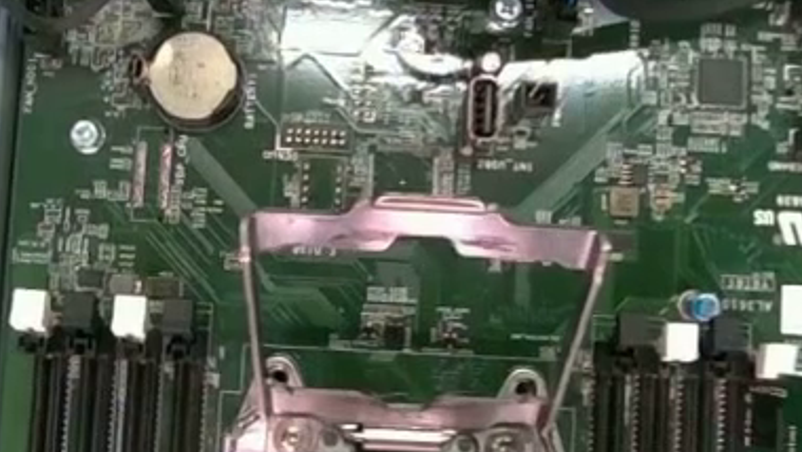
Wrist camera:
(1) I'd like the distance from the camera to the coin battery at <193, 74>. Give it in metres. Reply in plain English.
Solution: Seen from the camera, the coin battery at <193, 74> lies at a depth of 0.187 m.
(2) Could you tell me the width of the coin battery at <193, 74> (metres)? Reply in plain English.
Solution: The coin battery at <193, 74> measures 0.023 m across.
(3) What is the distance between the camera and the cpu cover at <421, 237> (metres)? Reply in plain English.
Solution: From where the picture was taken, the cpu cover at <421, 237> is about 0.192 m away.
